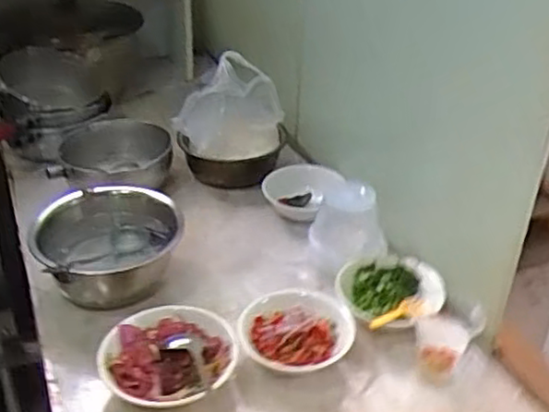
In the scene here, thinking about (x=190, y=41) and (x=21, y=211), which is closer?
(x=21, y=211)

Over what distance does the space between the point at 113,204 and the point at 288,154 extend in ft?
1.225

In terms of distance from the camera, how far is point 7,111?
1.371 m

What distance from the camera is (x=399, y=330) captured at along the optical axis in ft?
2.973

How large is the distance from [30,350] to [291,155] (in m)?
0.631

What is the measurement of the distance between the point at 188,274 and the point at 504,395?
1.653 feet

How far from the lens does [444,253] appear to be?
119.3 cm

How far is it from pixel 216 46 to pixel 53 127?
61.4 centimetres

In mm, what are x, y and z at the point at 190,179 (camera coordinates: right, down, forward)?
(-151, -47, 1262)

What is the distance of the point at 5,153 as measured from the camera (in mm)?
1371

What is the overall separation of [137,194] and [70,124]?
32.9cm

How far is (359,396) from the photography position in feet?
2.765

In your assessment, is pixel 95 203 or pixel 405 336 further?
pixel 95 203

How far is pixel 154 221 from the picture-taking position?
1.094m

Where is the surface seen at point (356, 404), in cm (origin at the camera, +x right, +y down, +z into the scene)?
(9.9, 23.9, 84.0)

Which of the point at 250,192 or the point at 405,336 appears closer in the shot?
the point at 405,336

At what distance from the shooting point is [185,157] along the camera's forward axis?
1.284 metres

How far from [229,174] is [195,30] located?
757 millimetres

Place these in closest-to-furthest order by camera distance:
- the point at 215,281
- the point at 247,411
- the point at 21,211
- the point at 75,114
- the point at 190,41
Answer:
1. the point at 247,411
2. the point at 215,281
3. the point at 21,211
4. the point at 75,114
5. the point at 190,41

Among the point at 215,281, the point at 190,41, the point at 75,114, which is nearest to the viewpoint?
the point at 215,281

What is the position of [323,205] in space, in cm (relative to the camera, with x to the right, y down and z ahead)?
(7.6, -0.1, 107.6)

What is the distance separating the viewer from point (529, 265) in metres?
2.074

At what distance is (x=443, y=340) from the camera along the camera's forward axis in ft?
2.673
